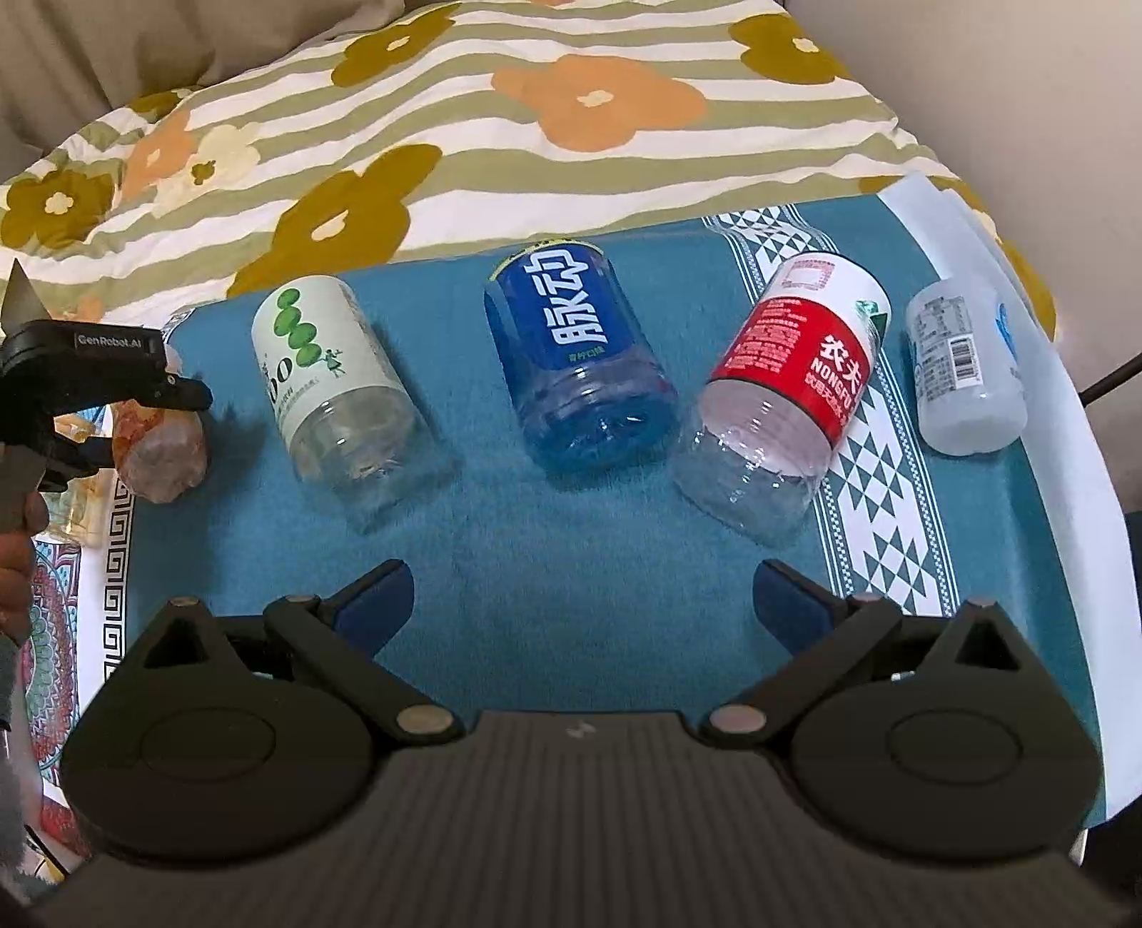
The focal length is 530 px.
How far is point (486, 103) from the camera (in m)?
0.581
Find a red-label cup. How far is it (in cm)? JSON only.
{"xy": [786, 386], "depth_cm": 18.7}
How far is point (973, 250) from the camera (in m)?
0.252
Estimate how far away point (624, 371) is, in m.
0.194
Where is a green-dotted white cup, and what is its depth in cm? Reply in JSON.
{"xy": [329, 372], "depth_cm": 20.1}
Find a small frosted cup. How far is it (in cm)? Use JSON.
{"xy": [964, 372], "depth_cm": 19.3}
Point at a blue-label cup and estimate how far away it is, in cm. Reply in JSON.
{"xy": [579, 357], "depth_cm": 19.6}
